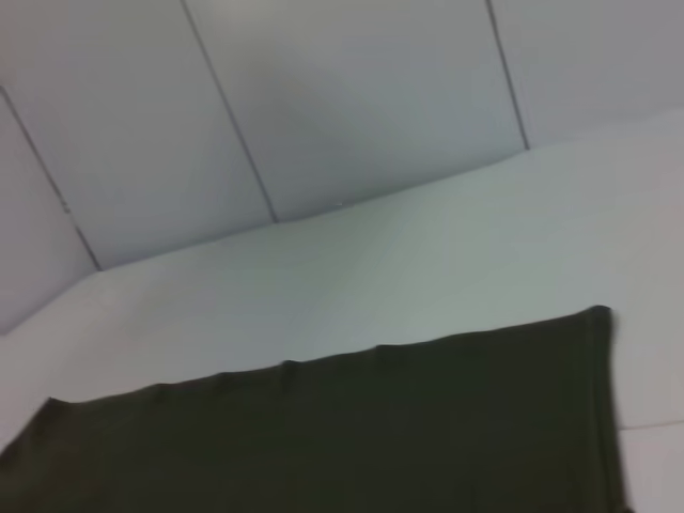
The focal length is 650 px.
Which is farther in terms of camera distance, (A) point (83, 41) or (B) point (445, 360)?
(A) point (83, 41)

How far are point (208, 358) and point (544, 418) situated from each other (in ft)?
1.16

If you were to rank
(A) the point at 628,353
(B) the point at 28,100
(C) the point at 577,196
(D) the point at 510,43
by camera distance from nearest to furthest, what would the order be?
(A) the point at 628,353 → (C) the point at 577,196 → (D) the point at 510,43 → (B) the point at 28,100

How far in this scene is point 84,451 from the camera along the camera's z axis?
0.54 meters

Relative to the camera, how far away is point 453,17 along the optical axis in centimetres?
80.7

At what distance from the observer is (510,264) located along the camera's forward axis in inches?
22.67

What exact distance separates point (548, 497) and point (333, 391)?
199 mm

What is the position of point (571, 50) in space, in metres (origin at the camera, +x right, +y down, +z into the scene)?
(0.269, -0.253, 0.789)

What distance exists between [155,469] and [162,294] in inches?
17.65

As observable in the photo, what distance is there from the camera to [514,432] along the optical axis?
368mm

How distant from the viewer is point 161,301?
860mm

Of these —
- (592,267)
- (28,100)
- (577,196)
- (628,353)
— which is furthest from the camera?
(28,100)

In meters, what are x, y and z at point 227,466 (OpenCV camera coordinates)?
(-0.082, 0.140, 0.441)

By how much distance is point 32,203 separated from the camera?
1.09 meters

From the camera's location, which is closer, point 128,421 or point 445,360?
point 445,360

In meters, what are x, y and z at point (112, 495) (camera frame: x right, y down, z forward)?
(-0.165, 0.165, 0.458)

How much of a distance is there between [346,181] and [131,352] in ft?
1.30

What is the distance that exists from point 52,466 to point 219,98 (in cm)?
57.6

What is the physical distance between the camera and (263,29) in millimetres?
877

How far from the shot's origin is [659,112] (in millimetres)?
795

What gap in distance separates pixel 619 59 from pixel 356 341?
1.637 feet

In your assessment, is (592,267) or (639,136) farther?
(639,136)

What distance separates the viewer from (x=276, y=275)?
0.79 meters
